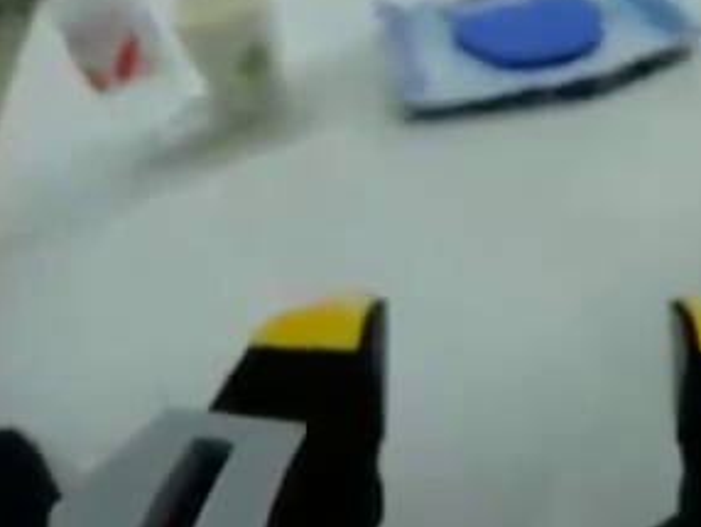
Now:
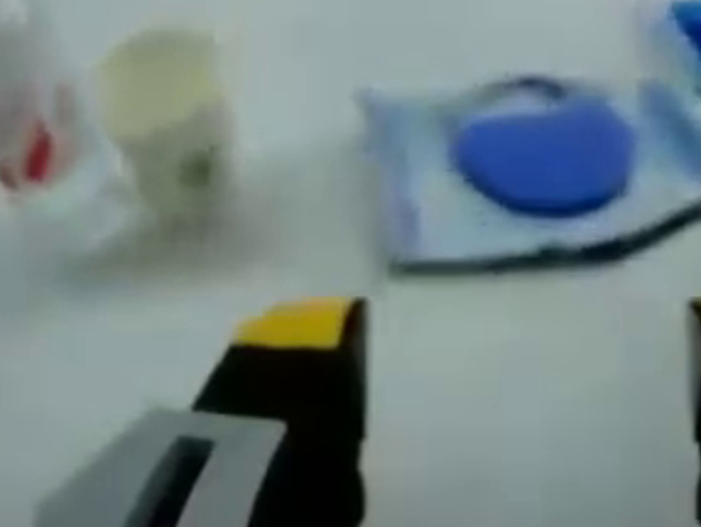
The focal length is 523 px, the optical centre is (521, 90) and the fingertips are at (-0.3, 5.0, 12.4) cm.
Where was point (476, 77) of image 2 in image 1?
out of view
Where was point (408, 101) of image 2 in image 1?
[415, 6]
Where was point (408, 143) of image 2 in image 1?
[416, 31]
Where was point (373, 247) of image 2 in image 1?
[392, 109]
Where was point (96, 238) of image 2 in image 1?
[173, 139]
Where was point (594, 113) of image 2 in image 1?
out of view
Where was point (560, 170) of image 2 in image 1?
[540, 38]
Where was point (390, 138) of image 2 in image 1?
[402, 29]
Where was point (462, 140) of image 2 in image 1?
[460, 26]
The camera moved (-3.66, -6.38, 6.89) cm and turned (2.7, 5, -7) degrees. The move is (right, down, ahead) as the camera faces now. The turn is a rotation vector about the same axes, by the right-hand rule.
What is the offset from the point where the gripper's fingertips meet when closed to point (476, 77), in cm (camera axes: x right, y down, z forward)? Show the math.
In image 1: out of view, so can't triangulate
Estimated depth ≈ 35.0 cm
Right of the camera = (x - centre x) * depth / focal length = (476 - 521) * 35.0 / 523 = -3.0 cm
Down from the camera = (y - centre y) * depth / focal length = (77 - 90) * 35.0 / 523 = -0.9 cm
Offset = (right, down, depth) - fingertips = (-3.0, -0.9, 35.0) - (-0.3, 5.0, 12.4) = (-2.7, -5.9, 22.6) cm
Between the fingers? no
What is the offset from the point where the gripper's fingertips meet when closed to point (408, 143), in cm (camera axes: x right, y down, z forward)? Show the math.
In image 1: (416, 31)
Lens distortion: small
Without the rotation = (416, 31) rotated by (-2.7, -5, 7) degrees = (375, 39)
Parallax in y = 39 - 143 = -104 px
Pixels from centre = 39 - 90 = -51 px
Depth = (focal length * move down - pixels from centre * move ahead) / parallax = (523 * (-6.38) - (-51) * 6.89) / (-104) = (-3336.74 - (-351.39)) / (-104) = -2985.35 / (-104) = 28.7 cm
Right of the camera ≈ -6.4 cm
Down from the camera ≈ 3.0 cm
Offset = (right, down, depth) - fingertips = (-6.4, 3.0, 28.7) - (-0.3, 5.0, 12.4) = (-6.1, -2.0, 16.3) cm
Between the fingers? no
